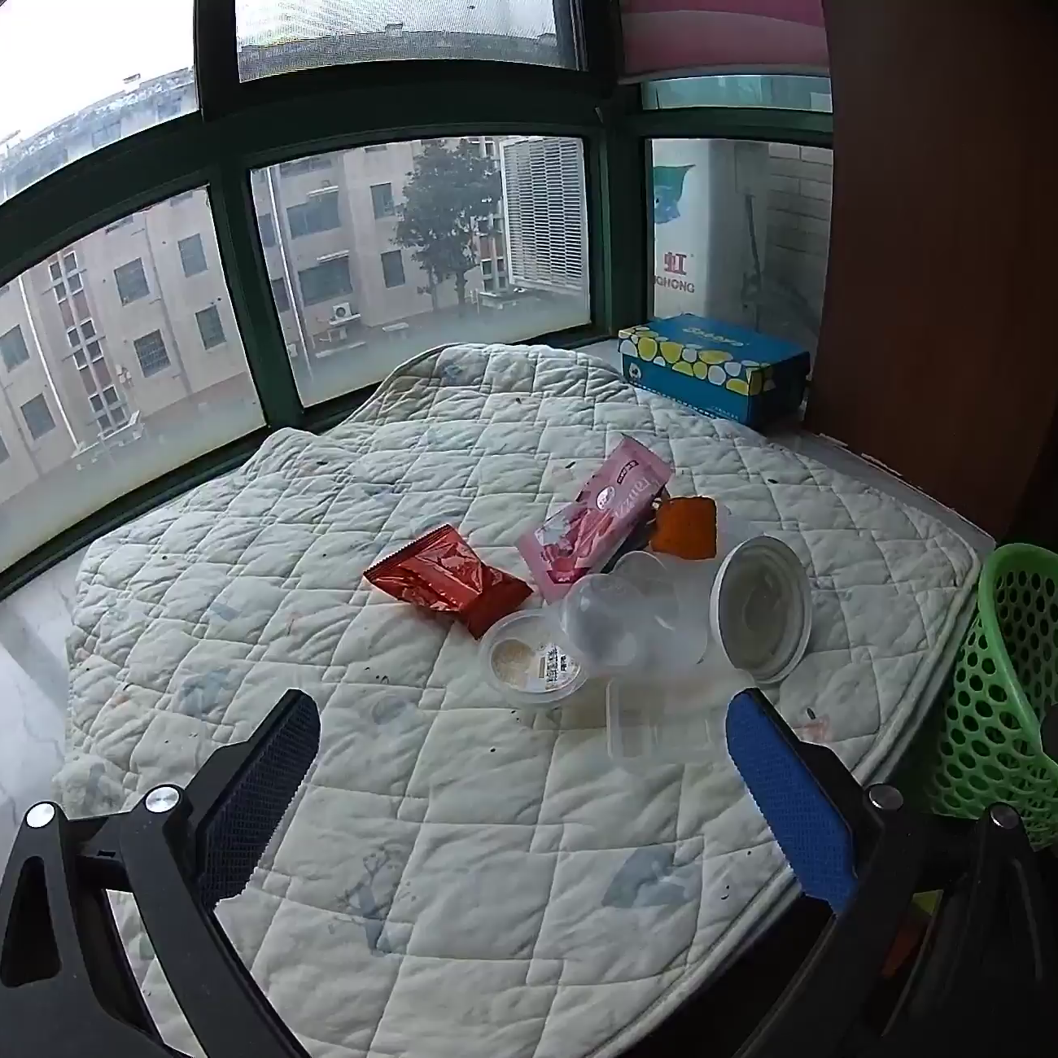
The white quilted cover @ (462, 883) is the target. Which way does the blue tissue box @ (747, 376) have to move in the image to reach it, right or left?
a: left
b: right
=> a
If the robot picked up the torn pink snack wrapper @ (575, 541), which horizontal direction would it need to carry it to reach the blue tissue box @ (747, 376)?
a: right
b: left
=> a
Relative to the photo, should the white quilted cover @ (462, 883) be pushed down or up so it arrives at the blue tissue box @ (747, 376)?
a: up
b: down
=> a
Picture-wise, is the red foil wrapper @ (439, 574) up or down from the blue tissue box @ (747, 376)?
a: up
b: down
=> b
